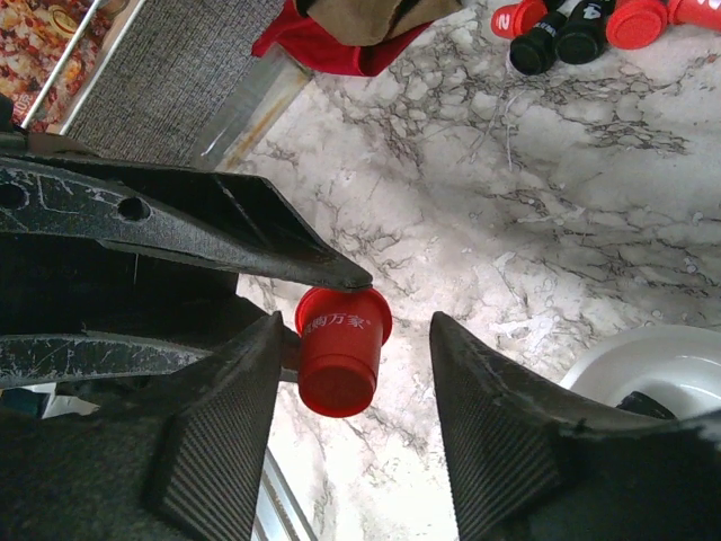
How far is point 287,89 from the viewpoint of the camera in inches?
23.79

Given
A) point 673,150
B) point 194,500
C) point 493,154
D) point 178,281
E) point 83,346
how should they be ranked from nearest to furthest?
1. point 194,500
2. point 83,346
3. point 178,281
4. point 673,150
5. point 493,154

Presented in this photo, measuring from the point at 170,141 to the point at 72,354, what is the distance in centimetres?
60.7

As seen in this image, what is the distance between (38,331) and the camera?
0.158m

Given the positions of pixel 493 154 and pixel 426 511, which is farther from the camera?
pixel 493 154

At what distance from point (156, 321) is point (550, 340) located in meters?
0.235

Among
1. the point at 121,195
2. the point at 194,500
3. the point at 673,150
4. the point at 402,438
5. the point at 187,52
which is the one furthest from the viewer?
the point at 187,52

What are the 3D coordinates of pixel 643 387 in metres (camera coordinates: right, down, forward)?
(0.155, 0.063, 0.241)

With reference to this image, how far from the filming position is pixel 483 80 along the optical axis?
39.8 centimetres

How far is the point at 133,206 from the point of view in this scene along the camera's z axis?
143 millimetres

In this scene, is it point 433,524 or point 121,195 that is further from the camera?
point 433,524

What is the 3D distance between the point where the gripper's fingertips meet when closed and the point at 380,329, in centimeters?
1.7

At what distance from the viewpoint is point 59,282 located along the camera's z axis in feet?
0.503

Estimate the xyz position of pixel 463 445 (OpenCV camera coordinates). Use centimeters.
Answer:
(2.4, 4.1, 10.5)

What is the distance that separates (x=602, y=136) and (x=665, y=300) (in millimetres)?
126

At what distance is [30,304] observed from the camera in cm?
15.3

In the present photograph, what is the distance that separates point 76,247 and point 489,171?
0.302 metres

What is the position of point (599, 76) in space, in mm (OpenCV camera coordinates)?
(178, -147, 328)

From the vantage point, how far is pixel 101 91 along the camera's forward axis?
0.605 m

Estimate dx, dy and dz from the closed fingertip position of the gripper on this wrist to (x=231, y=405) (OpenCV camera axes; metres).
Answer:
(-0.022, 0.010, -0.057)

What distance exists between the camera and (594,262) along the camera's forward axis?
0.942ft

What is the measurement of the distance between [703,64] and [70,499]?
38.2 centimetres

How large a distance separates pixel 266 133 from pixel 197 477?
23.57 inches

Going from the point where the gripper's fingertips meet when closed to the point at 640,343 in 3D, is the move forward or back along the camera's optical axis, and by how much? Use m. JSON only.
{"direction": "forward", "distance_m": 0.056}

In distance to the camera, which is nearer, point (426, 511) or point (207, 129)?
point (426, 511)

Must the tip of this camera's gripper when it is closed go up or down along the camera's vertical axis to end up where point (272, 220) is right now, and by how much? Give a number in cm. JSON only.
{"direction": "up", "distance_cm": 4.0}

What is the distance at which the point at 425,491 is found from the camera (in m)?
0.305
